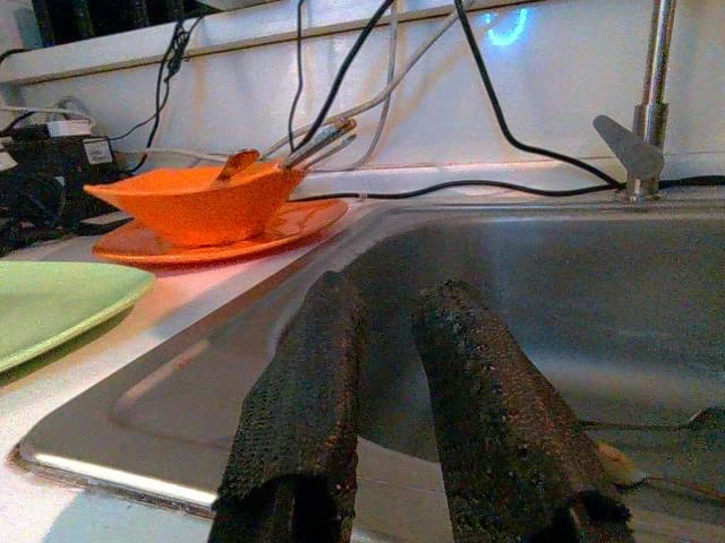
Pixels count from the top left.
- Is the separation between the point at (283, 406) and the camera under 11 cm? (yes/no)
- Yes.
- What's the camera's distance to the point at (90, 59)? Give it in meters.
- The depth is 0.644 m.
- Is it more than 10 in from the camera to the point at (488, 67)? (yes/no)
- Yes.
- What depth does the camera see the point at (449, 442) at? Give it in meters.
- It's 0.076 m away.
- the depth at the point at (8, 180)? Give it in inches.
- Roughly 22.8 in.
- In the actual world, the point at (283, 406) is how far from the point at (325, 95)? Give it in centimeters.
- ~53.9 cm
